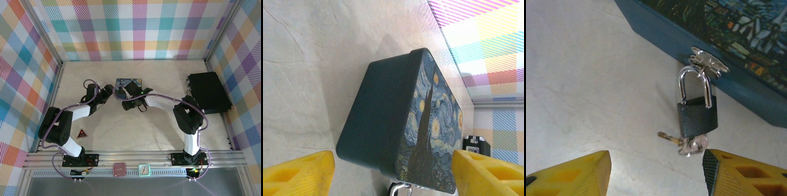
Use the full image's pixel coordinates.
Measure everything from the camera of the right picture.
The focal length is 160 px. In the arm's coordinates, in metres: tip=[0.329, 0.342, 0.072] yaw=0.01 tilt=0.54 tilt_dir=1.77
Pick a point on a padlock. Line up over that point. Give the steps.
Padlock: at (698, 117)
Where the gripper would land: (663, 140)
Offset right in the picture ≈ 0.028 m
Offset up in the picture ≈ 0.022 m
Picture right, in the arm's axes = (cos(yaw), sin(yaw)) = (cos(0.01), sin(0.01)) = (1.000, 0.010)
Picture up, in the arm's axes = (-sin(yaw), cos(yaw)) = (-0.010, 1.000)
Move = offset right × picture right + offset up × picture up = 0.028 × (1.000, 0.010) + 0.022 × (-0.010, 1.000) = (0.028, 0.022) m
New position = tip + move = (0.329, 0.342) + (0.028, 0.022) = (0.357, 0.364) m
Distance to move = √(0.028² + 0.022²) = 0.036 m
Lined up to begin with (within 0.02 m)? 0.036 ≥ 0.02, so no
